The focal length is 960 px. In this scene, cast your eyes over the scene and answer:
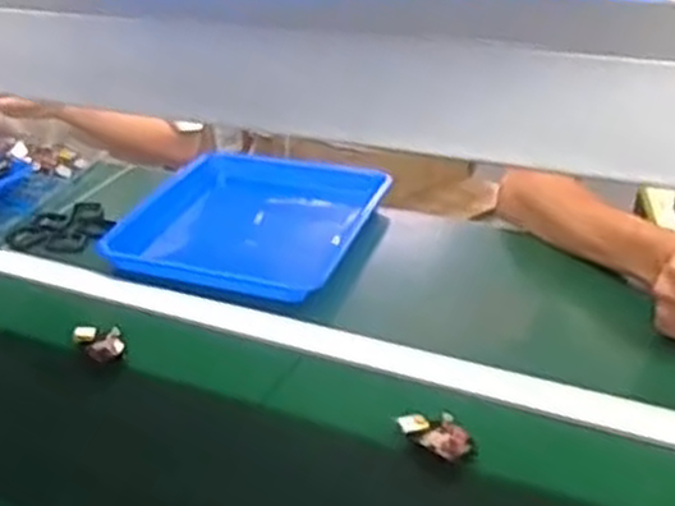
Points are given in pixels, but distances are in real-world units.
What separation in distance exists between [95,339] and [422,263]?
395 mm

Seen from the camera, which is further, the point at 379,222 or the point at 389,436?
the point at 379,222

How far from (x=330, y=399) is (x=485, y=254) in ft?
1.014

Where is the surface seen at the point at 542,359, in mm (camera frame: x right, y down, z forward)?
(183, 101, 998)

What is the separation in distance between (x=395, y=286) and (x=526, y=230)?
5.55 inches

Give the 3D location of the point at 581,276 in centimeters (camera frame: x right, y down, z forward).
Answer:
(22.4, 2.3, 103.3)

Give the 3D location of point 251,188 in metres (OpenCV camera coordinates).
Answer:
(-0.109, -0.080, 1.193)

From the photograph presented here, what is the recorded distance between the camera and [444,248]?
1106mm

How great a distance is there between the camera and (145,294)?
38.39 inches

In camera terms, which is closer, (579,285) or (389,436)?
(389,436)

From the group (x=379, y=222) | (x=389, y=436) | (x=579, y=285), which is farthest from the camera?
(x=379, y=222)

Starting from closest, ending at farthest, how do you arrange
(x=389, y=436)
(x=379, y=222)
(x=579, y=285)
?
(x=389, y=436) < (x=579, y=285) < (x=379, y=222)

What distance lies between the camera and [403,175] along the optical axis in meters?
2.635

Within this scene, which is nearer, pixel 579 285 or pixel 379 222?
pixel 579 285

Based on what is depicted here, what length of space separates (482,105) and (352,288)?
75.5 cm

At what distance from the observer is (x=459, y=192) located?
256.9cm

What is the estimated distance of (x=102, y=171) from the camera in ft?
4.036

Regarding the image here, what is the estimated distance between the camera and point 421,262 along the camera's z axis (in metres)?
1.102

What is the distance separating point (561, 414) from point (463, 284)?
9.41 inches

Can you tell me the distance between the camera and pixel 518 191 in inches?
43.36

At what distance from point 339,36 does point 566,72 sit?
0.074 meters

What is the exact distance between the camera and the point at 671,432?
0.822 meters

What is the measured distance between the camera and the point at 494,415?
34.70 inches
